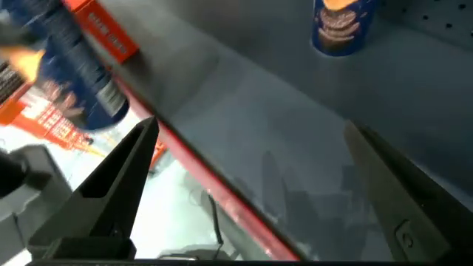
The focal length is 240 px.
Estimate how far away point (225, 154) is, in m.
0.300
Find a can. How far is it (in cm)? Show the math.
Position in the image: (344, 25)
Opposite edges: (312, 28), (368, 28)
Size in pixels = 368 − 312 = 56 px
Actual size ≈ 6.4 cm
Depth = focal length × actual size ÷ size in pixels = 240 × 6.4 ÷ 56 = 27.4 cm
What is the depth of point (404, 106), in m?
0.277
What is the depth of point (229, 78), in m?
0.352
